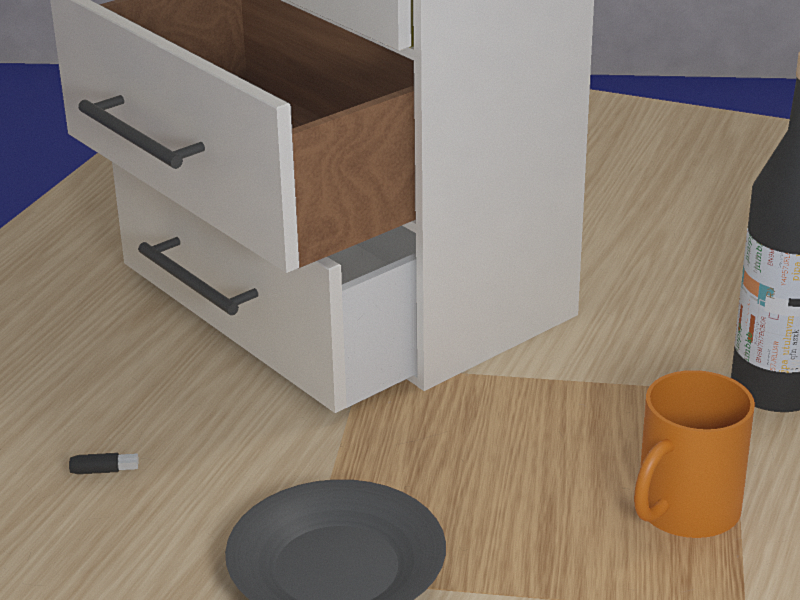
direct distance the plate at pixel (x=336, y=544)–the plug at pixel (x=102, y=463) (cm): 21
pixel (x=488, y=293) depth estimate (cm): 136
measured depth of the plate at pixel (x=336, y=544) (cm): 118
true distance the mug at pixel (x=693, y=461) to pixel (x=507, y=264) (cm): 28
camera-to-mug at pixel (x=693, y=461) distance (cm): 115
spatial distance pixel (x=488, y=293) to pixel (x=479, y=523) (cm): 23
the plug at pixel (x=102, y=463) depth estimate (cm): 126
